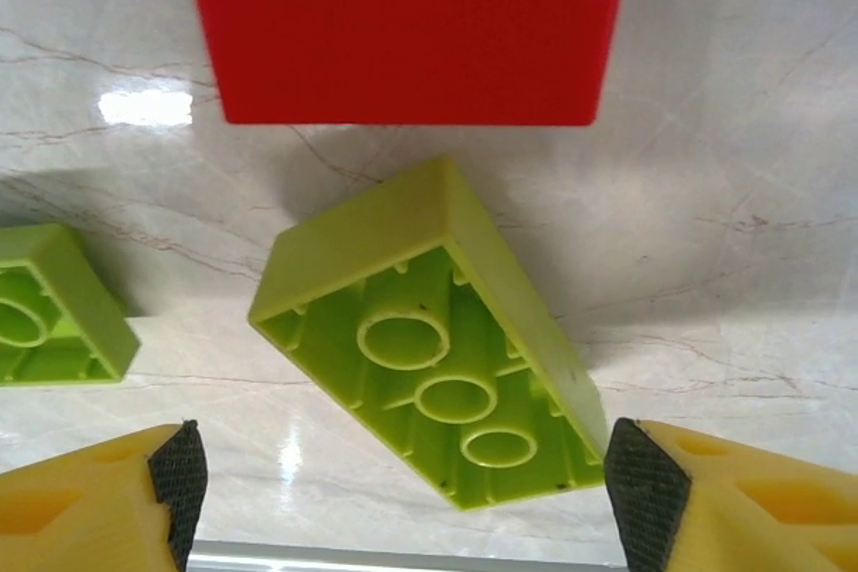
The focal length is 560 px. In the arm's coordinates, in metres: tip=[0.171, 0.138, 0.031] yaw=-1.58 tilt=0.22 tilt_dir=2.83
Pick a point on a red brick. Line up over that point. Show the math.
Red brick: pixel (403, 4)
Where the gripper would land: (406, 433)
Error right in the picture ≈ 0.001 m
Error up in the picture ≈ 0.074 m
Picture right, in the arm's axes = (cos(yaw), sin(yaw)) = (cos(-1.58), sin(-1.58)) = (-0.009, -1.000)
Picture up, in the arm's axes = (-sin(yaw), cos(yaw)) = (1.000, -0.009)
Move = error right × picture right + error up × picture up = 0.001 × (-0.009, -1.000) + 0.074 × (1.000, -0.009) = (0.074, -0.002) m
New position = tip + move = (0.171, 0.138) + (0.074, -0.002) = (0.245, 0.136) m
Length of the move = √(0.074² + (-0.002)²) = 0.074 m
Lined up already (within 0.02 m)? 0.074 ≥ 0.02, so no
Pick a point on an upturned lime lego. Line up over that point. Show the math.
Upturned lime lego: pixel (431, 340)
Where the gripper would land: (406, 433)
Error right in the picture ≈ 0.004 m
Error up in the picture ≈ 0.024 m
Picture right, in the arm's axes = (cos(yaw), sin(yaw)) = (cos(-1.58), sin(-1.58)) = (-0.009, -1.000)
Picture up, in the arm's axes = (-sin(yaw), cos(yaw)) = (1.000, -0.009)
Move = error right × picture right + error up × picture up = 0.004 × (-0.009, -1.000) + 0.024 × (1.000, -0.009) = (0.024, -0.004) m
New position = tip + move = (0.171, 0.138) + (0.024, -0.004) = (0.195, 0.134) m
Length of the move = √(0.024² + (-0.004)²) = 0.024 m
Lined up already (within 0.02 m)? 0.024 ≥ 0.02, so no
